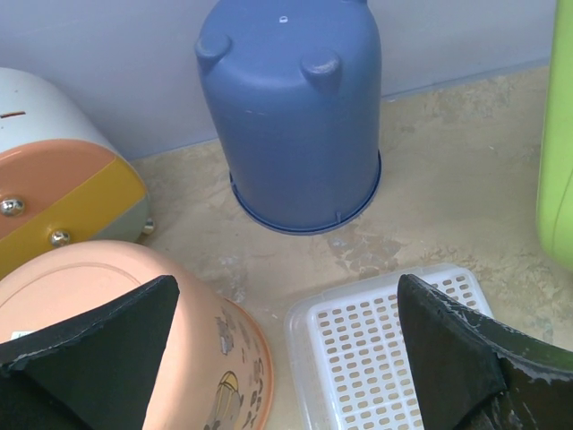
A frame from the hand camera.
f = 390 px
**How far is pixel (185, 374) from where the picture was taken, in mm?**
269mm

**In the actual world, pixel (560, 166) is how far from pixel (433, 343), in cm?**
31.2cm

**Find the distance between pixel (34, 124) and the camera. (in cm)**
41.2cm

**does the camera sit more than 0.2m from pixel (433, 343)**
no

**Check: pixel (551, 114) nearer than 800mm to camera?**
yes

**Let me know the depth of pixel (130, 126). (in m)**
0.635m

